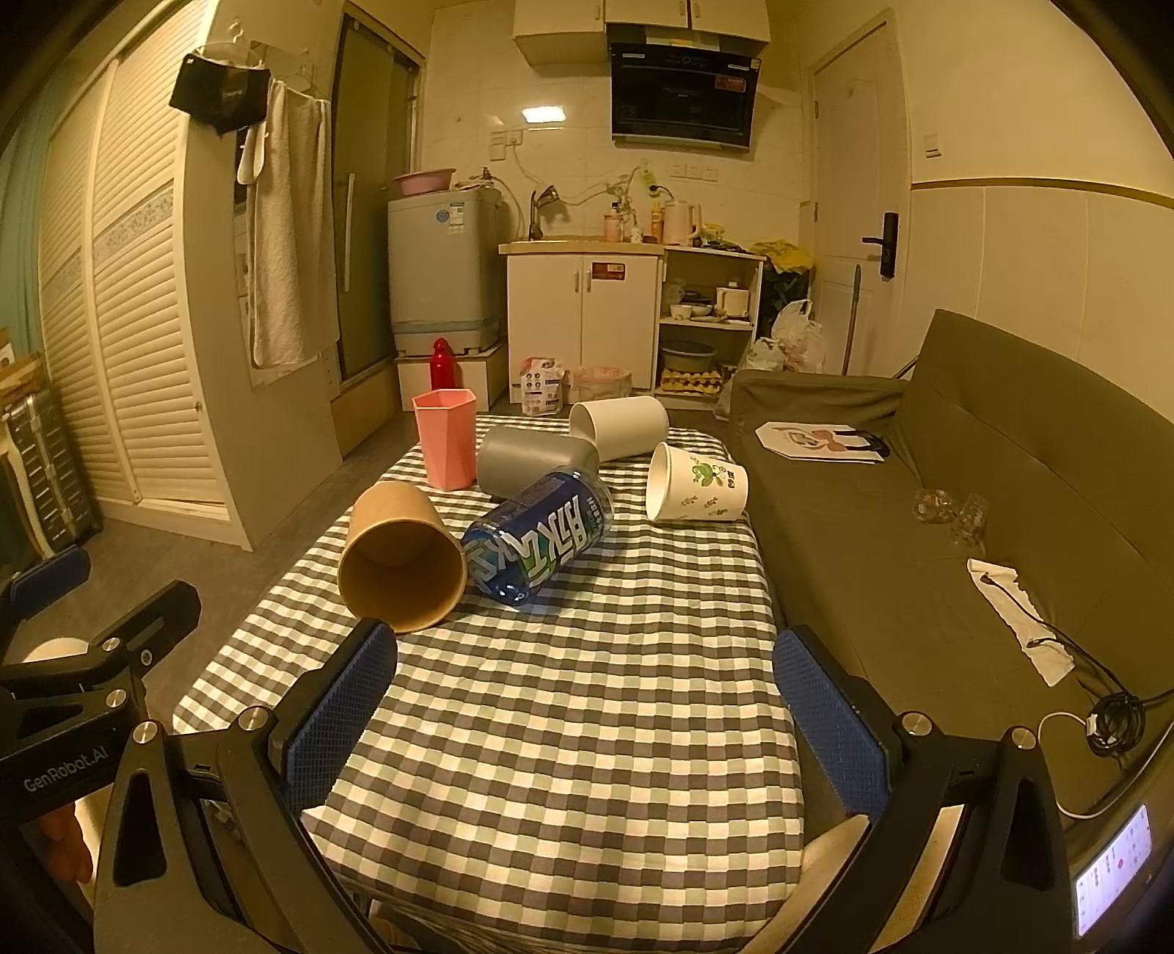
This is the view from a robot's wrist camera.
Let me know the length of the blue bottle at [527, 538]. Give it in inches.
Answer:
4.9 inches.
From this photo, how wide is the blue bottle at [527, 538] in inches?
Answer:
2.3 inches.
Give me the width of the white cup at [687, 485], please. Give it in inches.
Answer:
2.3 inches.
What's the distance from my viewpoint to the blue bottle at [527, 538] in inches?
Answer:
11.5 inches.
